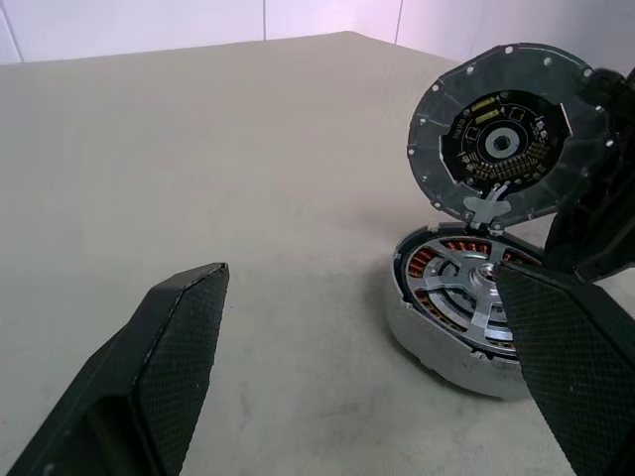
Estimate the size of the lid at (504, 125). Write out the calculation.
Real size ~ 7.7 cm
Opposite edges: (480, 55), (535, 216)
Size in pixels = sqrt((535 - 480)**2 + (216 - 55)**2) = 170 px
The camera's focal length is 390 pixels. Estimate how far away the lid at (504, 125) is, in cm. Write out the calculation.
Depth = focal length * real size / size in pixels = 390 * 7.7 / 170 = 17.7 cm
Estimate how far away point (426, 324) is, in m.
0.17
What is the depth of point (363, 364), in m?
0.17
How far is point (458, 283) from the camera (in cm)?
18.2
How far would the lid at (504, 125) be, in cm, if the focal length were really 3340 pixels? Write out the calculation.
Depth = focal length * real size / size in pixels = 3340 * 7.7 / 170 = 151.3 cm
